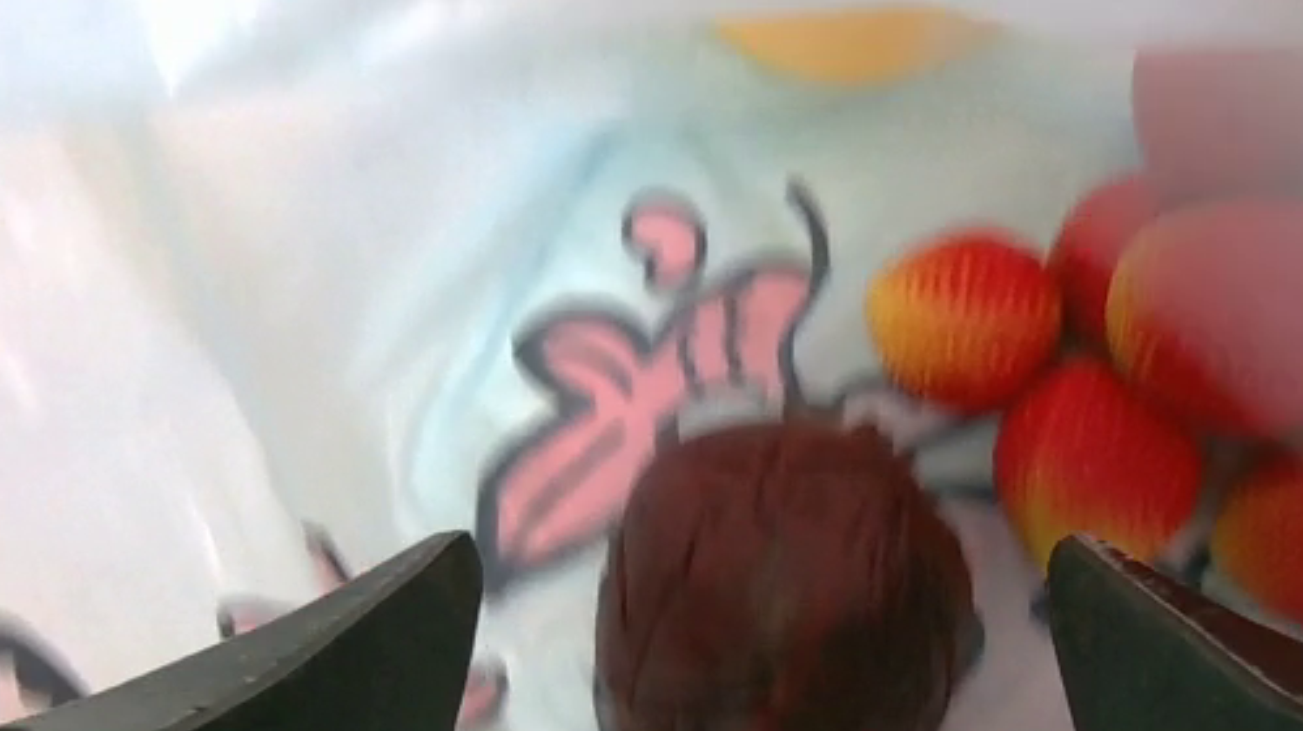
- yellow fruit (x, y): [860, 45]
- dark maroon round fruit (x, y): [784, 622]
